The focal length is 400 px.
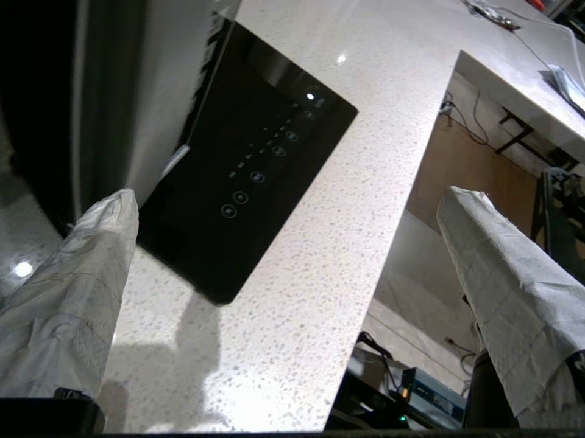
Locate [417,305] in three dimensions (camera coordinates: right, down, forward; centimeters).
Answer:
(43.9, 31.0, 144.7)

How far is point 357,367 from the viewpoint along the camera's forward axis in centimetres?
97.0

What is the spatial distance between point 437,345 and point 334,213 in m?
1.198

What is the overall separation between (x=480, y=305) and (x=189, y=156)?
0.274 m

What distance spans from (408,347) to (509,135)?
1565mm

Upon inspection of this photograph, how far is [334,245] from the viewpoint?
14.04 inches

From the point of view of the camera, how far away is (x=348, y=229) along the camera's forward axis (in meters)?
0.374

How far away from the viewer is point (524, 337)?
85mm

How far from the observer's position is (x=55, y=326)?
7.3 centimetres

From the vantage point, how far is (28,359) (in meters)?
0.066

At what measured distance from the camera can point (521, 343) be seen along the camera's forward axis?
0.086 meters

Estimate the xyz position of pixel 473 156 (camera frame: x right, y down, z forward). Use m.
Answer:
(0.887, -0.312, 2.051)

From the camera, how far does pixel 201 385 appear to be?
249 mm

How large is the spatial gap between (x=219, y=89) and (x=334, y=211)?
6.53 inches

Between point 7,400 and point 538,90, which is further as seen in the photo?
point 538,90

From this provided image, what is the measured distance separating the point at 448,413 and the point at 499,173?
150.2 centimetres

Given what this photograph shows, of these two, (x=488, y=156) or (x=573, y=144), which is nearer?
(x=573, y=144)

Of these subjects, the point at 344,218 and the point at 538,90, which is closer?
the point at 344,218

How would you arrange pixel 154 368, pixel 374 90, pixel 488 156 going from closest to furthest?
1. pixel 154 368
2. pixel 374 90
3. pixel 488 156

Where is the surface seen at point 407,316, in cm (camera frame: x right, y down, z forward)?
(39.3, 33.8, 140.0)

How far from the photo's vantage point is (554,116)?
2.448ft

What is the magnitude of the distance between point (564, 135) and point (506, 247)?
0.810m

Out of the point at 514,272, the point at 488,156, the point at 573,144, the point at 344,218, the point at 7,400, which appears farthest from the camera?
the point at 488,156
